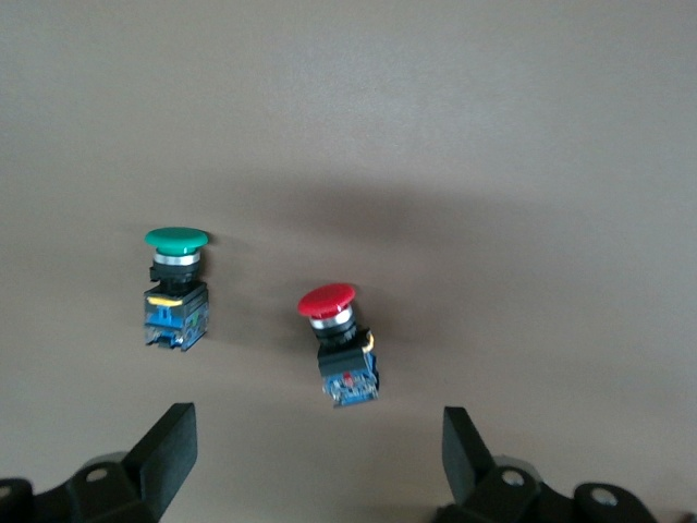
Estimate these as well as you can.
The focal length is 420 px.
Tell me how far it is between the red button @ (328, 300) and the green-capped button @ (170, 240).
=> 4.1 inches or so.
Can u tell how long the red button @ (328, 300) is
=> Around 1.4 inches, longest side.
